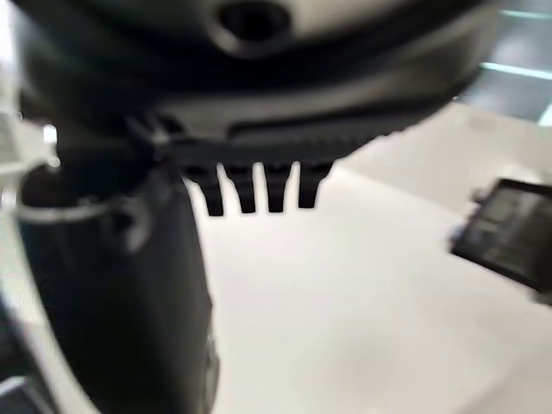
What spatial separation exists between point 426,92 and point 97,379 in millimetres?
98

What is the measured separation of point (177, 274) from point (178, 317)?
0.038 ft

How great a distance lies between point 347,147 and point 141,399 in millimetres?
84

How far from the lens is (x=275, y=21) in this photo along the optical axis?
4.5cm

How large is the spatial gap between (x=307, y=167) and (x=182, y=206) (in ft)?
0.192

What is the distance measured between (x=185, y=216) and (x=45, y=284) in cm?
3.1

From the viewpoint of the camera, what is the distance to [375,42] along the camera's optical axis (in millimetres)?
47

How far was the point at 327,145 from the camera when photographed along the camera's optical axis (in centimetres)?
6.5

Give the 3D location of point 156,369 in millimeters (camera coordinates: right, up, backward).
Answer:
(-29, -38, -64)

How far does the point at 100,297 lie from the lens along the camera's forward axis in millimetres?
55

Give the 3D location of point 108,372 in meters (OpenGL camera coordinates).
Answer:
(-0.039, -0.037, -0.061)

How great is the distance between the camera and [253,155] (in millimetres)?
68

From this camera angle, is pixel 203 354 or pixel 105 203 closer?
pixel 105 203

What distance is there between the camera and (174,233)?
0.066m

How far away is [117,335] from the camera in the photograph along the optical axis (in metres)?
0.058

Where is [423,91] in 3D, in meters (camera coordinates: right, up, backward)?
(0.031, 0.026, -0.054)

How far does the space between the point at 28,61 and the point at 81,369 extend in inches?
2.56

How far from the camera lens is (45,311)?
54 mm

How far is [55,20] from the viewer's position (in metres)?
0.041

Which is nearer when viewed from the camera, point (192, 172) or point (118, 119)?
point (118, 119)
